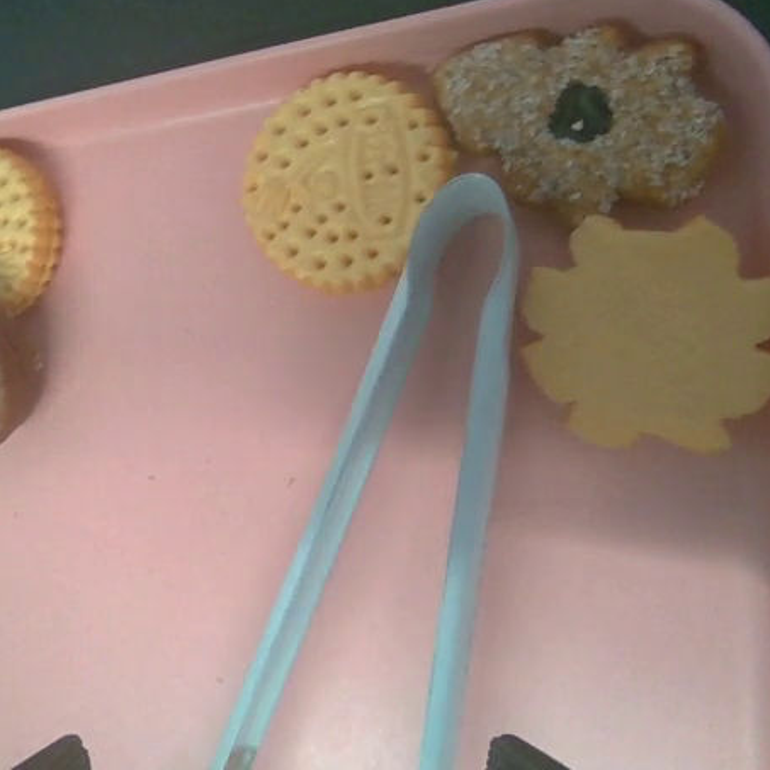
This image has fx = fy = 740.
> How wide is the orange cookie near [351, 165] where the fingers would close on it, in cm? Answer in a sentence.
The estimated width of the orange cookie near [351, 165] is 4.0 centimeters.
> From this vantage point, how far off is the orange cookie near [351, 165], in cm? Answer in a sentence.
The estimated depth of the orange cookie near [351, 165] from the camera is 15.7 centimeters.
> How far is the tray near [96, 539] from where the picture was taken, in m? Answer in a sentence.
The tray near [96, 539] appears at a camera distance of 0.196 meters.
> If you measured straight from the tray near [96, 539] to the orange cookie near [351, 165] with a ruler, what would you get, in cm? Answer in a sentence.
Taking depth into account, the tray near [96, 539] and the orange cookie near [351, 165] are 11.6 centimeters apart.
